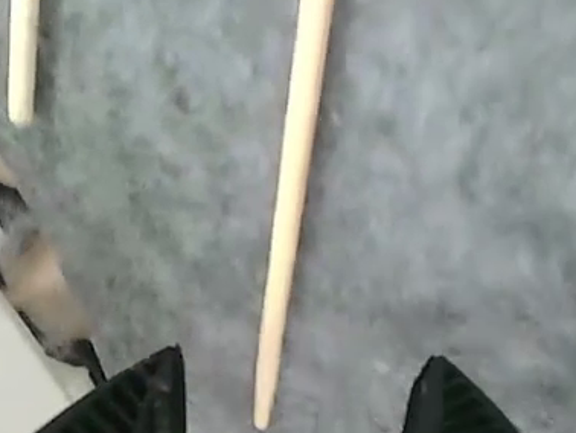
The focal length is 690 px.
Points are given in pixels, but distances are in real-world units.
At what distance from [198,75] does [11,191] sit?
6.8 cm

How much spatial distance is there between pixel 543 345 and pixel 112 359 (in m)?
0.119

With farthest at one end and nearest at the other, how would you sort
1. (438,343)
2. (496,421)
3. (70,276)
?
1. (70,276)
2. (438,343)
3. (496,421)

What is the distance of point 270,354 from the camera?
177mm

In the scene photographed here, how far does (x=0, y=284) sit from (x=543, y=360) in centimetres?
14.9

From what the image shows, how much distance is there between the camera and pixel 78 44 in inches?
6.00

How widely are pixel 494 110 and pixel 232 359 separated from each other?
0.313ft

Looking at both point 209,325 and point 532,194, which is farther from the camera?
point 209,325

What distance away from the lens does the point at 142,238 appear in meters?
0.174

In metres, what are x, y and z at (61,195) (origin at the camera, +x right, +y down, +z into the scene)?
(-0.059, -0.005, 0.176)

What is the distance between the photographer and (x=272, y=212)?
6.25 inches

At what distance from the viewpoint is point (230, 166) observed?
15.6 centimetres

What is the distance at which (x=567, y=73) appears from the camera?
0.127m

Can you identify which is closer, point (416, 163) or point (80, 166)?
point (416, 163)

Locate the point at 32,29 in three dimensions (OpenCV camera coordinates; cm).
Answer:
(-5.6, -4.1, 15.2)

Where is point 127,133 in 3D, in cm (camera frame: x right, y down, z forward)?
(-3.8, -1.9, 16.0)

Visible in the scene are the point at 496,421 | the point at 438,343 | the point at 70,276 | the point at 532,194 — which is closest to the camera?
the point at 496,421

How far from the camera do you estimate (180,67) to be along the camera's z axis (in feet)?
0.485

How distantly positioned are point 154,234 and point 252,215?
0.028m

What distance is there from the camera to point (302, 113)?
141 mm

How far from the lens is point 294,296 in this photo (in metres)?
0.169

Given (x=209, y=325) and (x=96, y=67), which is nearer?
(x=96, y=67)

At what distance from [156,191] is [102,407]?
0.069 metres
